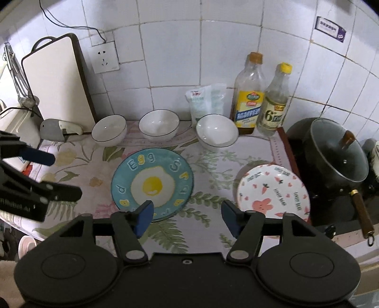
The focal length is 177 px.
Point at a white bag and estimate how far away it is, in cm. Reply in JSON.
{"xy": [206, 100], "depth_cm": 48.4}
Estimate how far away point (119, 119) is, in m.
0.52
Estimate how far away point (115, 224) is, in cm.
7.9
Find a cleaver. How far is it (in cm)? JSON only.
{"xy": [59, 129], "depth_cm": 52.5}
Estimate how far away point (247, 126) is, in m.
0.51
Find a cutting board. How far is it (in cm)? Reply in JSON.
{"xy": [56, 78], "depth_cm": 40.1}
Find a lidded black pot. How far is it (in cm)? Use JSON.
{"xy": [332, 154], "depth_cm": 45.9}
